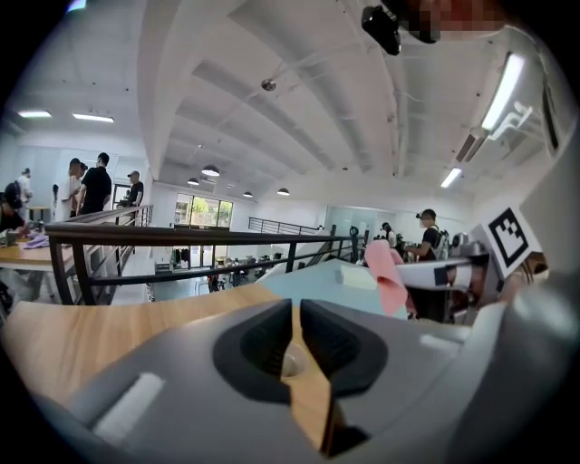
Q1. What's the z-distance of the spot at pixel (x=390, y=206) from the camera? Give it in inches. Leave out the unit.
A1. 181.4

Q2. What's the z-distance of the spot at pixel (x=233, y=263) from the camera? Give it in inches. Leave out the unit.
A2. 280.2

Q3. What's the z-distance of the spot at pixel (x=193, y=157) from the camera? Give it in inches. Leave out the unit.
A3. 193.4

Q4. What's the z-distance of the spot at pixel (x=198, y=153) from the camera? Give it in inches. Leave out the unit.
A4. 185.1

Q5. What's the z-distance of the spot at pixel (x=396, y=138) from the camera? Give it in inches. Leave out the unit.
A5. 95.0

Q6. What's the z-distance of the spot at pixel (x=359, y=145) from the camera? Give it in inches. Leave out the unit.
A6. 144.4

